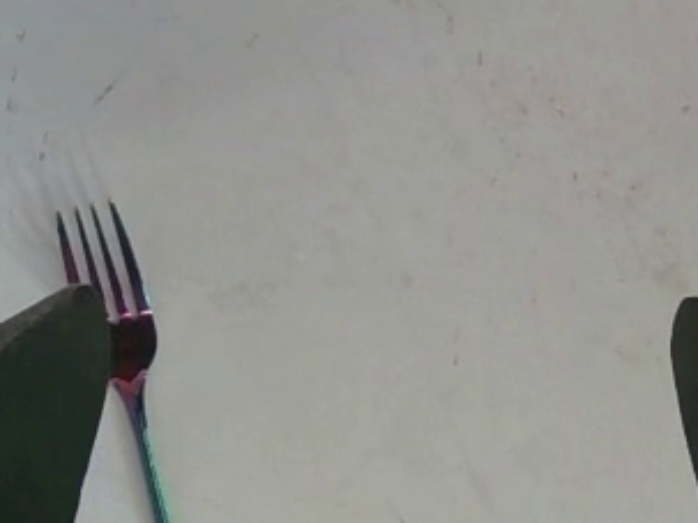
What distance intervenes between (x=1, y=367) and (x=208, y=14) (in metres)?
0.29

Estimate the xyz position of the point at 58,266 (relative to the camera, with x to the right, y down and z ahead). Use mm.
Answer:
(-107, 1, 371)

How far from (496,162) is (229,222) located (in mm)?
111

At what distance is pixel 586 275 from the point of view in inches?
15.91

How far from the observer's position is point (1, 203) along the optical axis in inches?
14.58

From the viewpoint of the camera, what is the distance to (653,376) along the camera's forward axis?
0.41 meters

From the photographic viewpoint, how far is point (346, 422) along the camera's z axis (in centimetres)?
38.3

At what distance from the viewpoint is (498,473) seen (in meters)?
0.39

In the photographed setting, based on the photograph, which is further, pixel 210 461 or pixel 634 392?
pixel 634 392

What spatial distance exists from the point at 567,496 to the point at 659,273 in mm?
99

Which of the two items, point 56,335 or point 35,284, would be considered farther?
point 35,284

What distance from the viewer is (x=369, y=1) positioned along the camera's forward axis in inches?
15.76

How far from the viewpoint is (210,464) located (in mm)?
373

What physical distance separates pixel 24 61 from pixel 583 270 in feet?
0.77

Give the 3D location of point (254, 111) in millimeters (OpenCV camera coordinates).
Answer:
(-37, -59, 389)

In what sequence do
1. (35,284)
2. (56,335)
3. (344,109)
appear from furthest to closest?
(344,109) > (35,284) > (56,335)

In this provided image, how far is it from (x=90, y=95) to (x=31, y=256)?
65mm

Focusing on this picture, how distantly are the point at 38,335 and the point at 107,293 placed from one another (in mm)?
251

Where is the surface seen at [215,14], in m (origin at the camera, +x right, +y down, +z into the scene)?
(-0.053, -0.098, 0.390)

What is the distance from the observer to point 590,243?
406 mm

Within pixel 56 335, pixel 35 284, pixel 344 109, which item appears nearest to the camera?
pixel 56 335

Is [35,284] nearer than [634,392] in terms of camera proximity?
Yes

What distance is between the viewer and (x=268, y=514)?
37.5 centimetres
